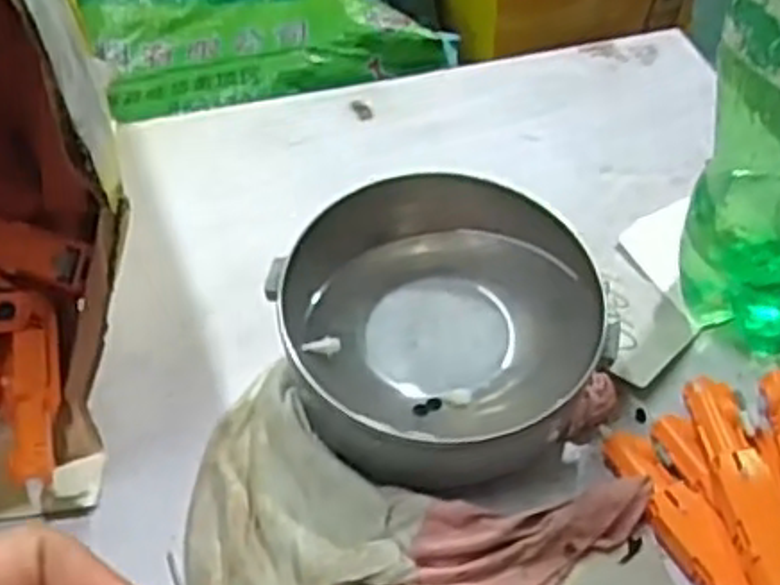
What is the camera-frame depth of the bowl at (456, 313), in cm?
47.5
